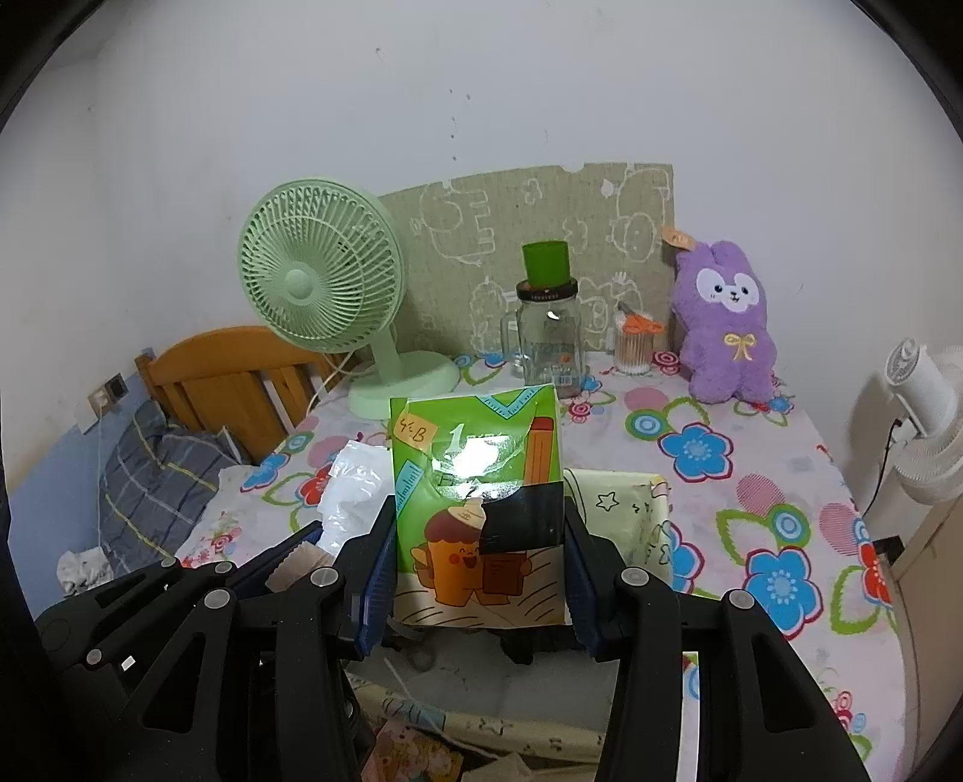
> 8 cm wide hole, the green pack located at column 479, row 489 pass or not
yes
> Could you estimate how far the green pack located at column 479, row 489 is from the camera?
9.9 cm
